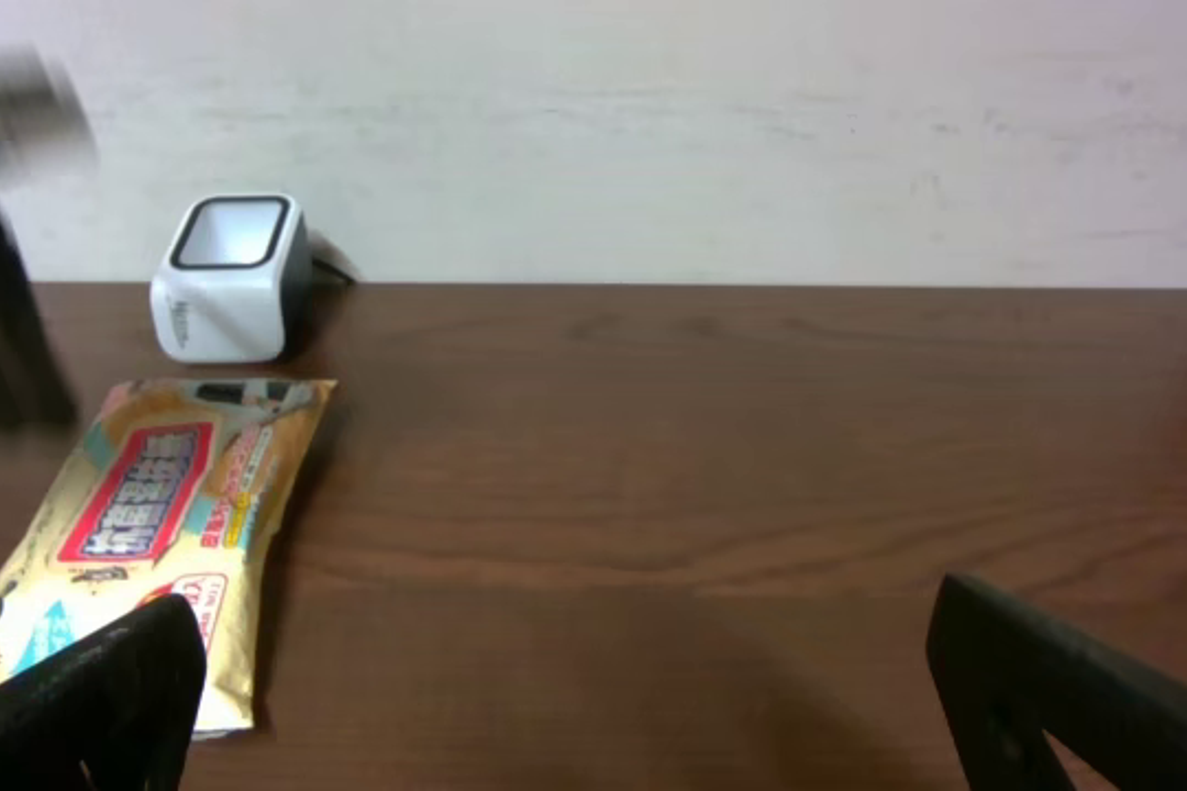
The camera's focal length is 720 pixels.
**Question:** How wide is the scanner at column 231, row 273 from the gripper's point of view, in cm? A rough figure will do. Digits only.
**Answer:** 11

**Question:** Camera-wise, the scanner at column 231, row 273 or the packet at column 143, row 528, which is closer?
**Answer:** packet

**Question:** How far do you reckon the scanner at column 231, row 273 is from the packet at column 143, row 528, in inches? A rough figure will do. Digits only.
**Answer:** 9

